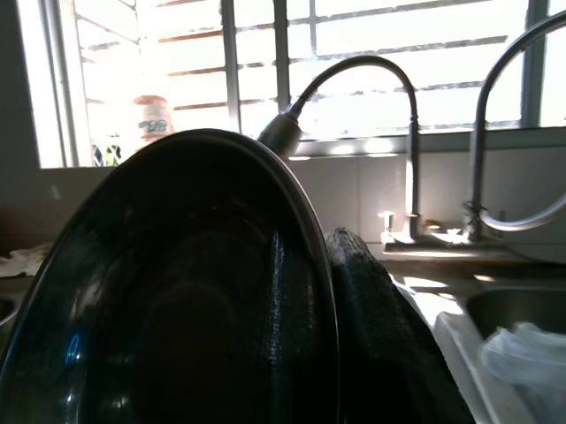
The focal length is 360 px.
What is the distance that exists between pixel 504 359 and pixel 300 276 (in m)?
0.307

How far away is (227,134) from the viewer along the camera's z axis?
0.125 metres

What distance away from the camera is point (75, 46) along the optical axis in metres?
0.884

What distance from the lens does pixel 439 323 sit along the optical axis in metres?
0.407

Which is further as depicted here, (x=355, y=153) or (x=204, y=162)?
(x=355, y=153)

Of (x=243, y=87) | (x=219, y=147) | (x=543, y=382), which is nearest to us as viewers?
(x=219, y=147)

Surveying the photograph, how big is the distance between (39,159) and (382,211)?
0.747 m

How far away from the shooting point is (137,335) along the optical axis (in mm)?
167

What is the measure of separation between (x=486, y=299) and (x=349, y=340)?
53.1 cm

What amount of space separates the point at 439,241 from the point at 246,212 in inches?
16.95

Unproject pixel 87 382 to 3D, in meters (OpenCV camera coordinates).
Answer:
(-0.089, 0.080, 0.163)

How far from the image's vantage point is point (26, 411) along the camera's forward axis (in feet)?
0.470

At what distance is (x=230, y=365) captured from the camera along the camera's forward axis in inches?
5.23

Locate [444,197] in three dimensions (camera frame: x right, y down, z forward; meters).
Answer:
(0.258, -0.016, 0.571)

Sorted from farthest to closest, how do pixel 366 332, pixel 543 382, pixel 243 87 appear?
pixel 243 87
pixel 543 382
pixel 366 332

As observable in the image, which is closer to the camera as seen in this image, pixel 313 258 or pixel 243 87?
pixel 313 258

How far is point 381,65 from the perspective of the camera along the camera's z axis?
48.4cm

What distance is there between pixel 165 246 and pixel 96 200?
37 mm

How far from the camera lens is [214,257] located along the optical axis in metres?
0.159

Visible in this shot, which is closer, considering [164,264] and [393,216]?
[164,264]

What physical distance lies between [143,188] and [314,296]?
120mm

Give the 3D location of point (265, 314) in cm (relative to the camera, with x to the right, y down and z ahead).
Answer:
(-0.3, 1.9, 6.5)

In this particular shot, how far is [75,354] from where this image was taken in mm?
164
